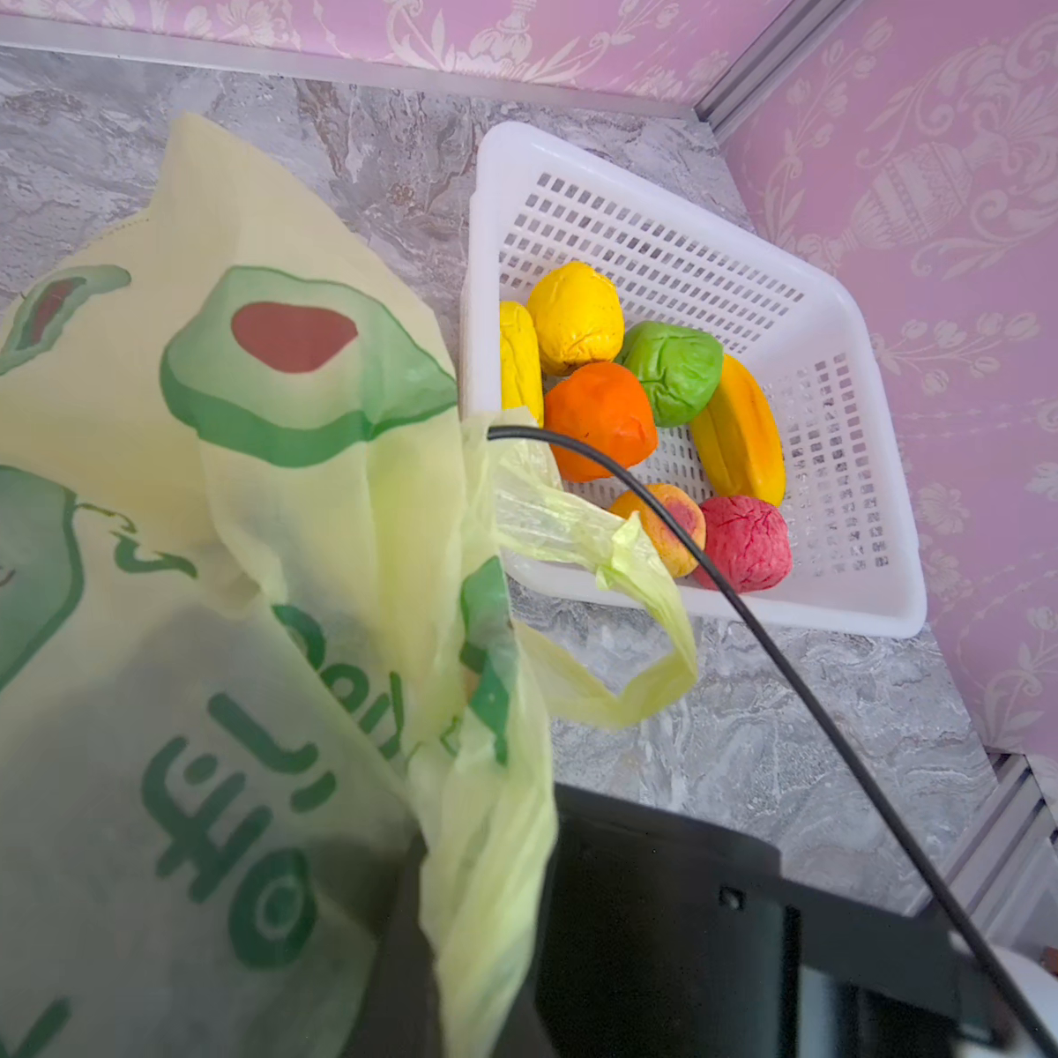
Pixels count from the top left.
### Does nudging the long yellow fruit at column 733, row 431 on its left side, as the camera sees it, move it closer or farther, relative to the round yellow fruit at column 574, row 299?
farther

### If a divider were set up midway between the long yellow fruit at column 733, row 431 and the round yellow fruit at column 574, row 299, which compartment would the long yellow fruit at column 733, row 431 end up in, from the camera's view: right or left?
right

